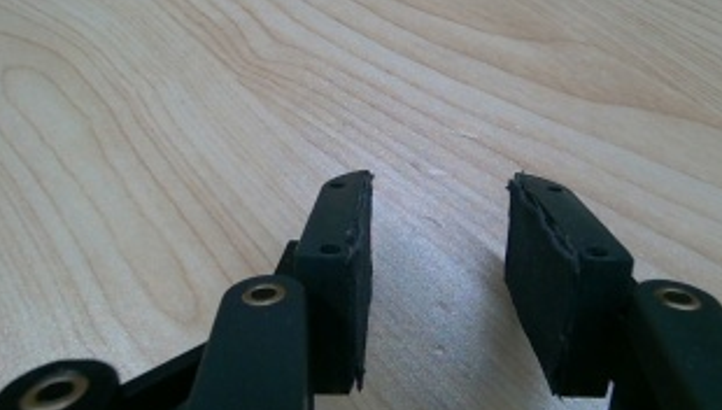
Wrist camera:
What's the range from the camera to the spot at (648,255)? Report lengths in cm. Somewhere near 10.8 centimeters.
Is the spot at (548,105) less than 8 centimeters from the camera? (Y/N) N
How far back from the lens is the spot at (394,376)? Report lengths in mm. 97 millimeters from the camera.
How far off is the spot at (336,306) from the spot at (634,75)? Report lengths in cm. Looks like 11.8 centimeters.
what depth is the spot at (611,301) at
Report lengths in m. About 0.067 meters from the camera.
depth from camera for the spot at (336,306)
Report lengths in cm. About 7.2 centimeters.
